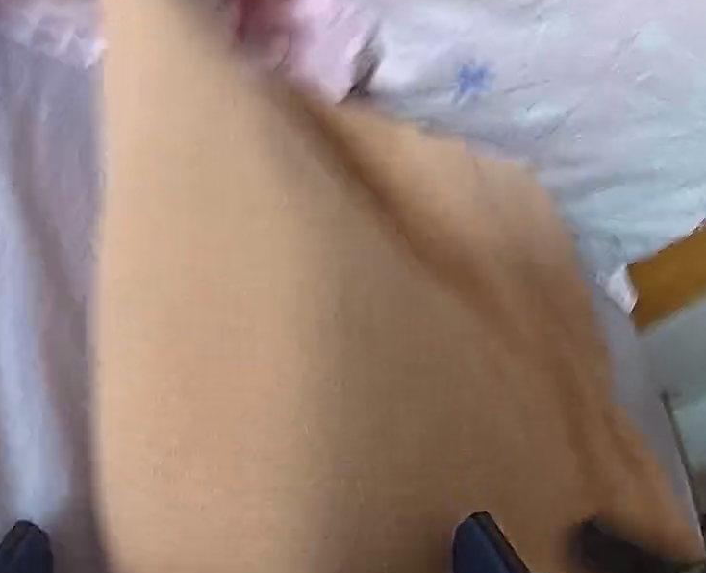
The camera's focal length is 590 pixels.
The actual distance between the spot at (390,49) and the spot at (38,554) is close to 25 centimetres.
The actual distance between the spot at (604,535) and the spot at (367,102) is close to 22 centimetres.
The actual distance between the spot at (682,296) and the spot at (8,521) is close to 184 centimetres.
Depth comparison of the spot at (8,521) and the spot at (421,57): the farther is the spot at (421,57).
